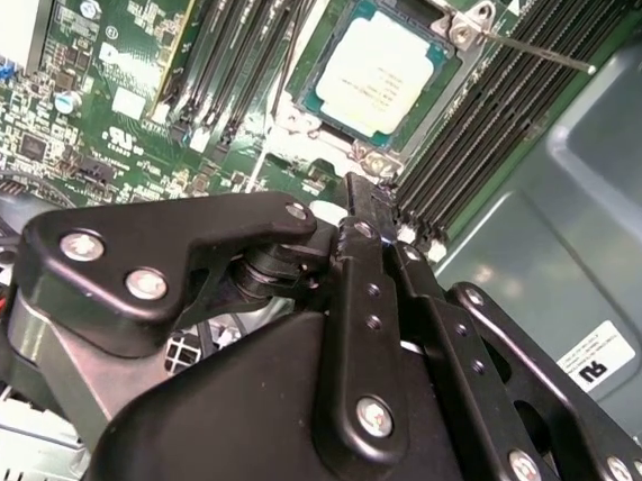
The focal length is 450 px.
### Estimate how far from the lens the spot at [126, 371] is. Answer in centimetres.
approximately 6.7 cm

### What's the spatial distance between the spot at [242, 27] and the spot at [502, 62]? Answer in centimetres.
approximately 11.8 cm

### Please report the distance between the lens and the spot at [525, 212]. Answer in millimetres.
approximately 212 mm

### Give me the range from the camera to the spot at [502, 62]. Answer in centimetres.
approximately 19.9 cm

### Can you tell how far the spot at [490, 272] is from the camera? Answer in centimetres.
approximately 21.8 cm

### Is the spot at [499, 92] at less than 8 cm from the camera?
no

